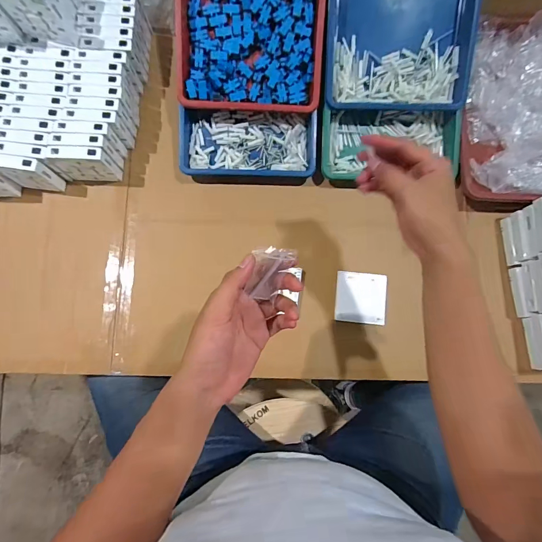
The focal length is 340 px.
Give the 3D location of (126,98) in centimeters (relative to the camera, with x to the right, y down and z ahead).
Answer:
(-24.4, -29.2, 57.3)

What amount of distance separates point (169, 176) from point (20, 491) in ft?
4.310

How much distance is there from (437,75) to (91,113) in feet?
1.887

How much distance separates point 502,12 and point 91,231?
824 millimetres

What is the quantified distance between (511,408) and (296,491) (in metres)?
0.226

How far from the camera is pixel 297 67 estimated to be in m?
0.564

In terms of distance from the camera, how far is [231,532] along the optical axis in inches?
10.87

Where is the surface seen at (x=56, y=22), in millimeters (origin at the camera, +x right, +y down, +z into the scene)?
(-329, -380, 520)

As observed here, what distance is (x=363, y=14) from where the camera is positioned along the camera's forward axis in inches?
22.15

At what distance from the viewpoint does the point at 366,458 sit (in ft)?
1.704

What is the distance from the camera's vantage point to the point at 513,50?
614 millimetres

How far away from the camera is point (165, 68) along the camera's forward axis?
643 mm

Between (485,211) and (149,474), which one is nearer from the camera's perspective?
(149,474)

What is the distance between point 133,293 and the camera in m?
0.591

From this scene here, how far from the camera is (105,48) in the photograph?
562mm

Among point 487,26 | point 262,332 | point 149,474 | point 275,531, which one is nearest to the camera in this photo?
point 275,531

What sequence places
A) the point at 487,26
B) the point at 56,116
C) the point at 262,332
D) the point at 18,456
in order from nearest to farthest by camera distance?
the point at 262,332 → the point at 56,116 → the point at 487,26 → the point at 18,456

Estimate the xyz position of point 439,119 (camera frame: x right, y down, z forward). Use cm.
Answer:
(30.1, -27.2, 60.8)

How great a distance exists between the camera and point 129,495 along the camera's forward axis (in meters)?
0.295

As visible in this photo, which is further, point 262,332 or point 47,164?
point 47,164

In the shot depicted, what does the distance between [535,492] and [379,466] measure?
9.44 inches

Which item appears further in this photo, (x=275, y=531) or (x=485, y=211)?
(x=485, y=211)

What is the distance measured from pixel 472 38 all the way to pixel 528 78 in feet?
0.506
